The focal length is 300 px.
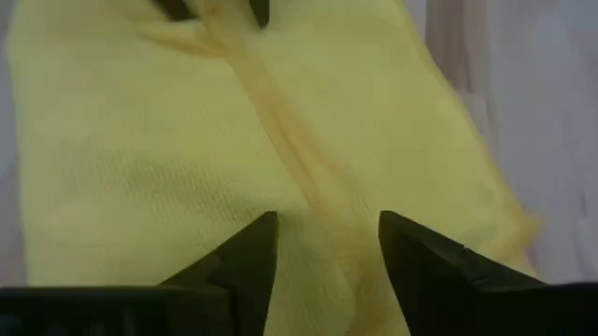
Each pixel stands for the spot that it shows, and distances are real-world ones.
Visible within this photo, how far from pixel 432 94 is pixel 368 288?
0.341 feet

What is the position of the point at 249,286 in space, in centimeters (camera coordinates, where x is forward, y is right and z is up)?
(6.9, -1.1, -2.6)

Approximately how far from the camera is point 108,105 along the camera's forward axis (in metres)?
0.137

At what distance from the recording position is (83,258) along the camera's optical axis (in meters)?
0.111

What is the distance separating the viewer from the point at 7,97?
136 mm

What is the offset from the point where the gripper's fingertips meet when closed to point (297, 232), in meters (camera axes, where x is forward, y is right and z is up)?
(0.013, -0.012, -0.007)

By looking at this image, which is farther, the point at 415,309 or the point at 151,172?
the point at 151,172

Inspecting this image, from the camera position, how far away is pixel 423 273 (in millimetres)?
76

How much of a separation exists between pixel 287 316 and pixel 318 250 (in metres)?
0.026

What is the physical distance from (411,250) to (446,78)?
5.28 inches

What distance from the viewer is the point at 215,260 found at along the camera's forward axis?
0.068 metres

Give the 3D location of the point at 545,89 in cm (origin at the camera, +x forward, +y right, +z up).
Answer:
(18.5, 15.1, 5.0)

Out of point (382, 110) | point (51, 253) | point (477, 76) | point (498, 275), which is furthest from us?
point (477, 76)

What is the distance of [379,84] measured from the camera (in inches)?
6.14

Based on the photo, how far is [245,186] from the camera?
0.127m

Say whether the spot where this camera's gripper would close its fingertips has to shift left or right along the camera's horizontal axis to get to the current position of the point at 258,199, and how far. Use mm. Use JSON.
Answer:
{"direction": "left", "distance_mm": 28}

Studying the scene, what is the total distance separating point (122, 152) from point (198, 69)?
5.4cm

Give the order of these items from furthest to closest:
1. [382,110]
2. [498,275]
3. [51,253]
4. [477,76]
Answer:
[477,76] > [382,110] > [51,253] > [498,275]

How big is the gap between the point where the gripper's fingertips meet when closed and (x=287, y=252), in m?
0.023

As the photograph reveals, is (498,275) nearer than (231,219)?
Yes

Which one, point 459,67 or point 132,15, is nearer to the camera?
point 132,15

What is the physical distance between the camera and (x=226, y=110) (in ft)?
0.464

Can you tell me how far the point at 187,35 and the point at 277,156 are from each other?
78 mm

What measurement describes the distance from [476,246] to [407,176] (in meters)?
0.041

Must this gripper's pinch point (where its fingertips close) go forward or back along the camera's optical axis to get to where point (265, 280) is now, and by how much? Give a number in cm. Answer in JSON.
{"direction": "back", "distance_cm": 2.6}

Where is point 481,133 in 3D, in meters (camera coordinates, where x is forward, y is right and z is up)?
(0.164, 0.098, 0.020)

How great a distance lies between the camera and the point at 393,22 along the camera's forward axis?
0.583ft
